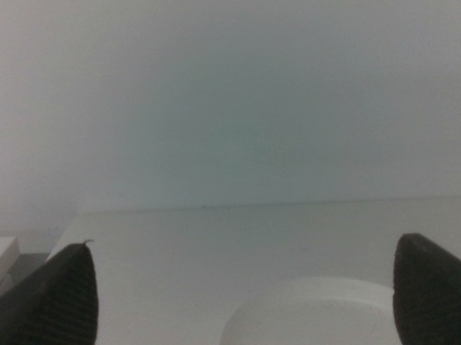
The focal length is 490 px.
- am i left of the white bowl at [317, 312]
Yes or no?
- yes
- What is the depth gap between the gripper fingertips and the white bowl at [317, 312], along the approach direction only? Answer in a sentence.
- The white bowl at [317, 312] lies ahead of the gripper tips, along the gripper axis, by 26.5 cm.
